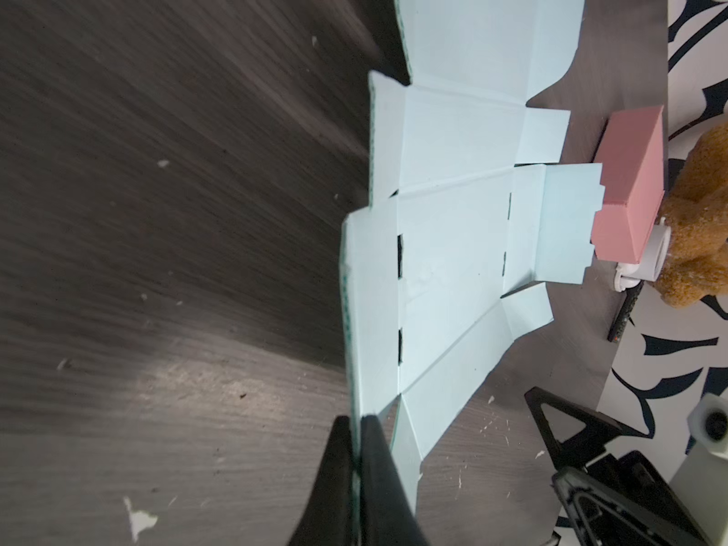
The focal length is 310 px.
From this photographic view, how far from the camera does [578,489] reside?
20.3 centimetres

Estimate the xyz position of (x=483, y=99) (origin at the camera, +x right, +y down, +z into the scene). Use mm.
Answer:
(67, -91, 172)

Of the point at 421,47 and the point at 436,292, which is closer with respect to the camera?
the point at 421,47

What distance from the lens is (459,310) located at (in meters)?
0.198

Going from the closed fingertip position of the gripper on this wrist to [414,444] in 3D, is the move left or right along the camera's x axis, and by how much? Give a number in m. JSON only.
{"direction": "right", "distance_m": 0.030}

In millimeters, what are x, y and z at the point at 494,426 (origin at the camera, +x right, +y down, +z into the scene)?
(131, 145, 321)

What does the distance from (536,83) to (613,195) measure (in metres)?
0.170

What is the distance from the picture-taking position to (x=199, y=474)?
126mm

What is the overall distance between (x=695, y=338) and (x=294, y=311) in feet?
2.929

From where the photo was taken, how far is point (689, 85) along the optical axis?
0.505 meters

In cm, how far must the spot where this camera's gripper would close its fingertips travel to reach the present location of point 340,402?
7.7

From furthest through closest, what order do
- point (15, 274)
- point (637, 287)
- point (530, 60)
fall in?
point (637, 287)
point (530, 60)
point (15, 274)

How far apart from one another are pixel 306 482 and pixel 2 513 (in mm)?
116

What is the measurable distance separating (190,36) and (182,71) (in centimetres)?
1.0

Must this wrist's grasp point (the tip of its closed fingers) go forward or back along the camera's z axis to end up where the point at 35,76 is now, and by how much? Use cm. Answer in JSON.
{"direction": "back", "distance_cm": 2.4}

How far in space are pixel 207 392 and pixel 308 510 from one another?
0.077m

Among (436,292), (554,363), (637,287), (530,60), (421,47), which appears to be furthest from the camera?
(637,287)

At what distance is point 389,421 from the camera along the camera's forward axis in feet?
0.594

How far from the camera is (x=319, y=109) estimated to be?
0.124 metres

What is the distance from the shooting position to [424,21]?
0.419ft

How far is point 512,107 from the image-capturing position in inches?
7.79

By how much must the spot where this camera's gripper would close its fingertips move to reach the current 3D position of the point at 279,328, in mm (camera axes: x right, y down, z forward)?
(-34, -24, 39)

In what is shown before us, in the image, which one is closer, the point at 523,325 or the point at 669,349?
the point at 523,325

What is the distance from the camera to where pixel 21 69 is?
71 millimetres

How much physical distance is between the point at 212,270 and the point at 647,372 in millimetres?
900

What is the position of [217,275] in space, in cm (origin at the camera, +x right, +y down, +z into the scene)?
(-5.6, 0.1, 11.3)

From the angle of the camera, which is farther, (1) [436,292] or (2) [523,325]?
(2) [523,325]
